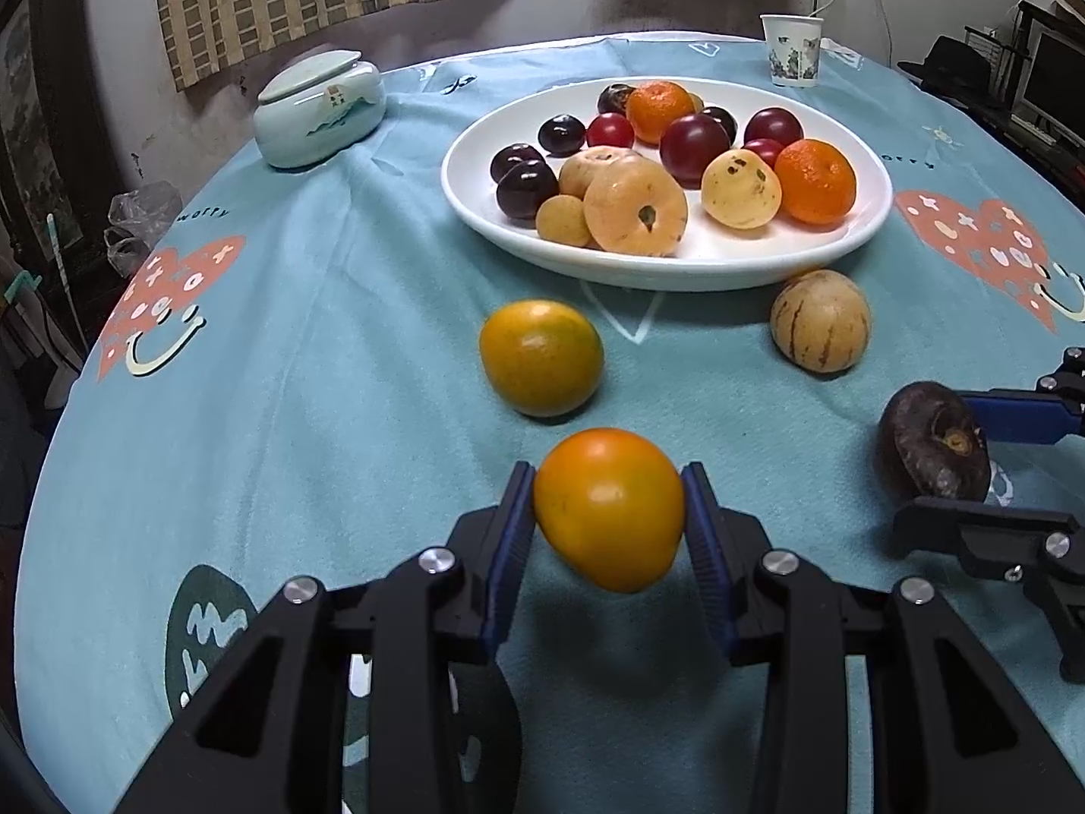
Q: Imagine a barrier running down the right edge of the frame. Which would be nearer to it sideways, the pale lidded jar or the yellow-green citrus?
A: the yellow-green citrus
Q: With y pointing up, when moving the mouse from the orange fruit at (609, 509) to the pale striped melon-like fruit at (820, 321), is the vertical offset negative or positive?
A: positive
Q: If a wiper moved rightward across the whole photo, which would it pass later, the pale lidded jar or the orange fruit at (609, 509)?
A: the orange fruit
Q: If the photo were rotated 180 degrees, which side of the orange fruit at (609, 509) would the paper cup be on, left or right?
A: left
Q: Answer false or true: the paper cup is to the left of the yellow-green citrus.
A: false
Q: For a narrow frame that holds only half the photo, left or right, which half should go in so the part of the white plate at (873, 215) is excluded?
A: left
